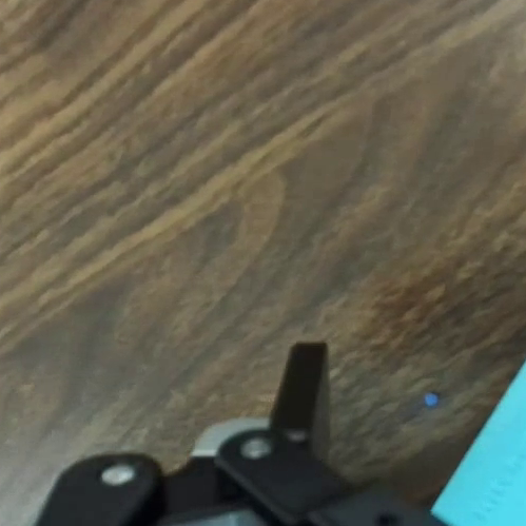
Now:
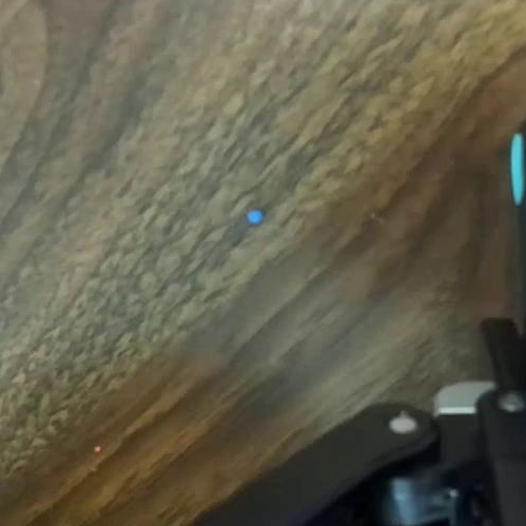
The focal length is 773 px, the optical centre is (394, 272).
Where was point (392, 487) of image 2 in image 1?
on the gripper
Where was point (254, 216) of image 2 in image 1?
[430, 399]
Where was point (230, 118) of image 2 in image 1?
[428, 305]
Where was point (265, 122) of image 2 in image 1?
[460, 315]
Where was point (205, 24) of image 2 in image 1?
[425, 217]
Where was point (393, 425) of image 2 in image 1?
on the gripper
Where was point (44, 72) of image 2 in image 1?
[273, 230]
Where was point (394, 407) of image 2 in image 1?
on the gripper
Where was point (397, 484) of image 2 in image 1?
on the gripper
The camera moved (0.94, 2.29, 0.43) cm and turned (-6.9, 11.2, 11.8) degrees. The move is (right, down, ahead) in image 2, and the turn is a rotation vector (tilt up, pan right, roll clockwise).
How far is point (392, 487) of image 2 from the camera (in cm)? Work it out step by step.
Same point in image 1: it moves with the camera, so can't triangulate
Depth: about 11.2 cm
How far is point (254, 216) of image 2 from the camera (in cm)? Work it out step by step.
Same point in image 1: (430, 399)
Lens distortion: small
With the camera's turn undone = (430, 399) rotated by (6.9, -11.2, -11.8) degrees = (295, 311)
Parallax in y = 311 - 216 = 95 px
Pixels from centre = 311 - 272 = 39 px
Depth = (focal length * move down - pixels from centre * move ahead) / parallax = (773 * 2.29 - 39 * 0.43) / 95 = (1770.17 - 16.77) / 95 = 1753.4 / 95 = 18.5 cm
